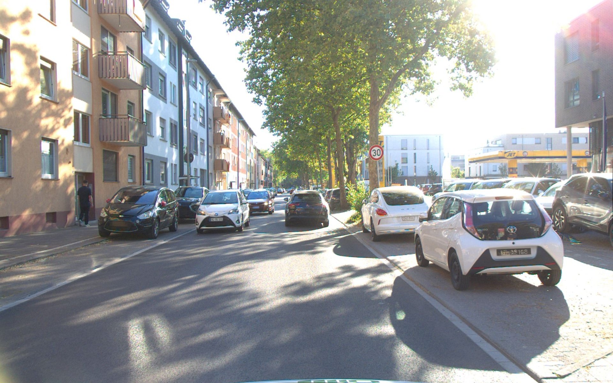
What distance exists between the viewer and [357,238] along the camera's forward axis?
16589 mm

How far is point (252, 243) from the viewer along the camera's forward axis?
1527 cm

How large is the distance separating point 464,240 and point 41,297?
22.1 feet

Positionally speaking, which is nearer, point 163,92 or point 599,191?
point 599,191

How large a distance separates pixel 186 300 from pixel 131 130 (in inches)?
715

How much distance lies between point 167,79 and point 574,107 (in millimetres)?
29590

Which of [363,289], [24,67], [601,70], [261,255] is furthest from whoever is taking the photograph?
[601,70]

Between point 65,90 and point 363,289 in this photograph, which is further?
point 65,90

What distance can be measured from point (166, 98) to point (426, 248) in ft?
97.2

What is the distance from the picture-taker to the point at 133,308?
724 centimetres

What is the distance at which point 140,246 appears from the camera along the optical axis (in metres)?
15.6

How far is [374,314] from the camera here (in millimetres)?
6725

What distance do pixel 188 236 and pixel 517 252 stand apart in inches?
531

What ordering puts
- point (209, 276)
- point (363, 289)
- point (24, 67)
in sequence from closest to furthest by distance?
point (363, 289) → point (209, 276) → point (24, 67)

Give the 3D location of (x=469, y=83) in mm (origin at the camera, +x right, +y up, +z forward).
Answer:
(6794, 4296, 22192)

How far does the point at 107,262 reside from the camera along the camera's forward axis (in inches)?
480

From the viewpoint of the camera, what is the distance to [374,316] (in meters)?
6.60

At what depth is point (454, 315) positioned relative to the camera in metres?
6.67

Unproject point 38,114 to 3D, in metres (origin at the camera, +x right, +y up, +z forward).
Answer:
(-9.64, 2.49, 18.23)

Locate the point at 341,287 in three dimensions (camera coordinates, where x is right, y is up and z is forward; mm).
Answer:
(490, -1551, 8489)

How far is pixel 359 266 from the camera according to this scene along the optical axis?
11.0 m

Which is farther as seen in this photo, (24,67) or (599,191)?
(24,67)

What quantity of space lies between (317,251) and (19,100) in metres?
11.3
